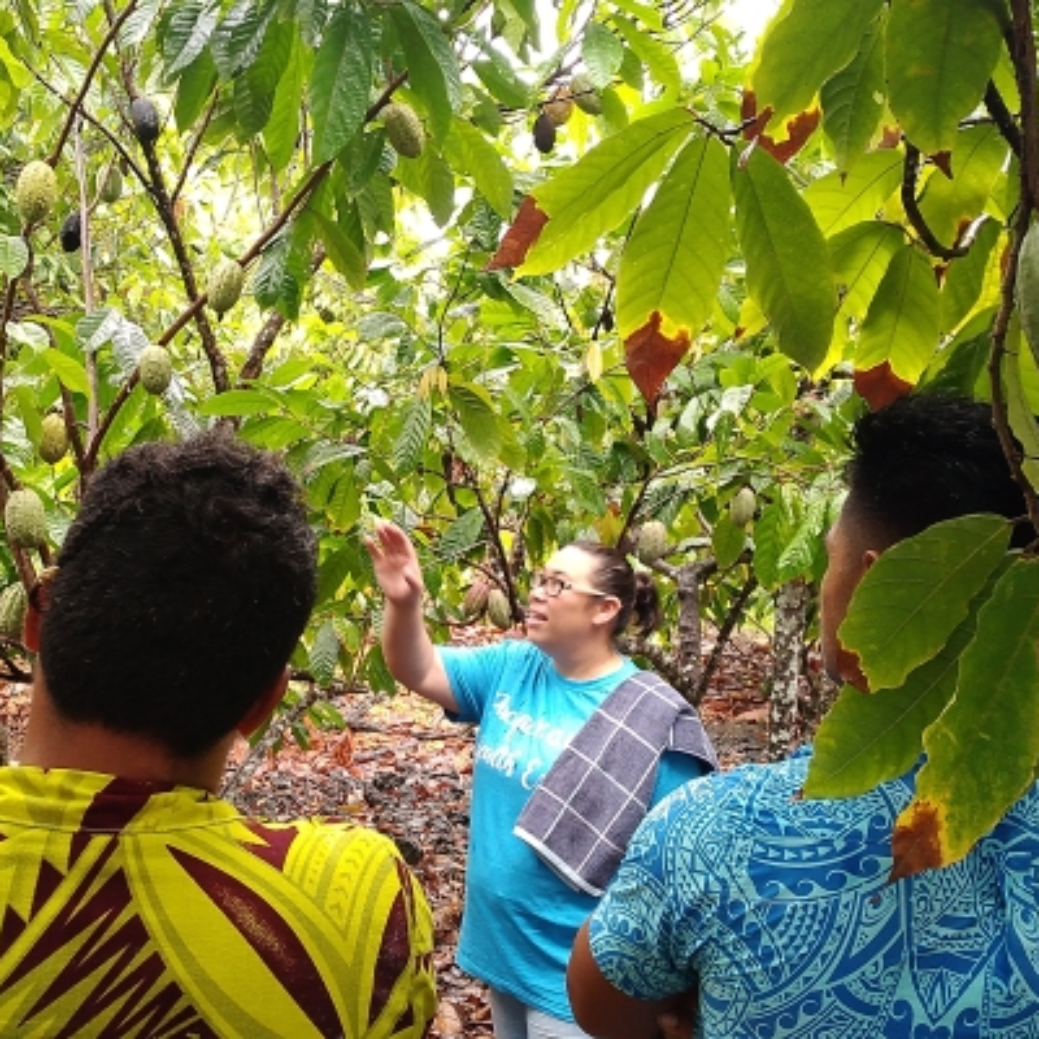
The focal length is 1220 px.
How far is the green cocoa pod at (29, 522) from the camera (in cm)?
169.4
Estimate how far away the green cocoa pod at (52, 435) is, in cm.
192.8
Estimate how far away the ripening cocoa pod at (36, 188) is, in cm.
194.9
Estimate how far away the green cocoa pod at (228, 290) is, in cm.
194.0
